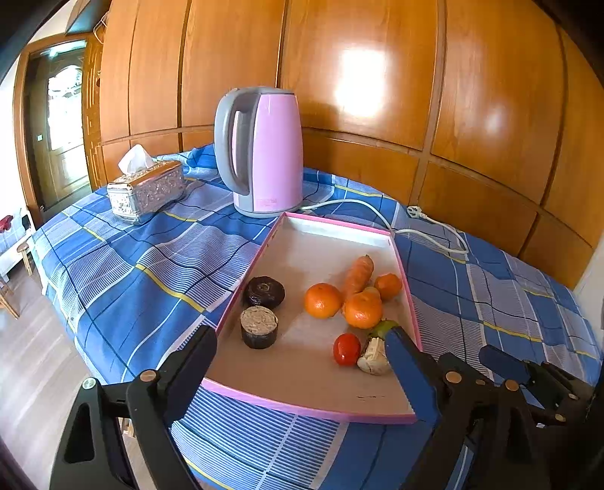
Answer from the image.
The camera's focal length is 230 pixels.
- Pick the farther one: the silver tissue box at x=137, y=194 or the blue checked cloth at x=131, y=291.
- The silver tissue box
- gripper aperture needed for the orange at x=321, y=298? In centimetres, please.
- About 3.7 cm
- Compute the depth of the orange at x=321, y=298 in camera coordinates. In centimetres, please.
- About 23.0 cm
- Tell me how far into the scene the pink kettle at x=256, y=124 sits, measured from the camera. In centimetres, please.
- About 32.4 cm
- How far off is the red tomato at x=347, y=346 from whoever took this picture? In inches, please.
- About 7.7 in
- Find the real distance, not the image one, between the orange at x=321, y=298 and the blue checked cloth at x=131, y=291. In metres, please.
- About 0.245 m
